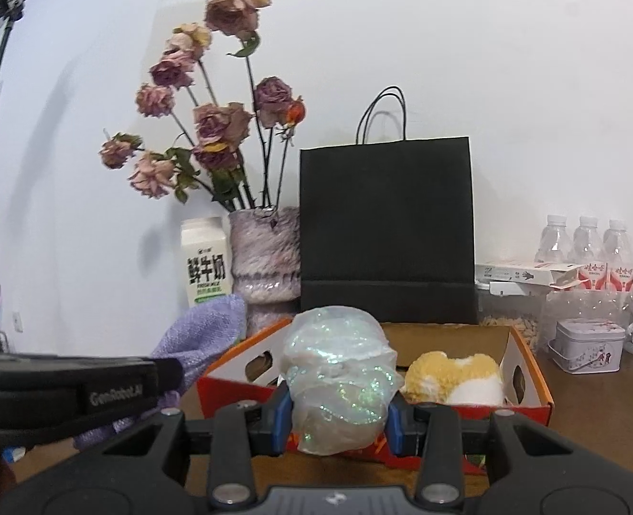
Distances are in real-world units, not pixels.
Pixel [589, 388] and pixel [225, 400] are 0.443 m apart.
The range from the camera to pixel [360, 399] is 0.111 m.
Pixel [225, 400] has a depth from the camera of 0.312 m.
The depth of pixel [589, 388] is 0.334 m.
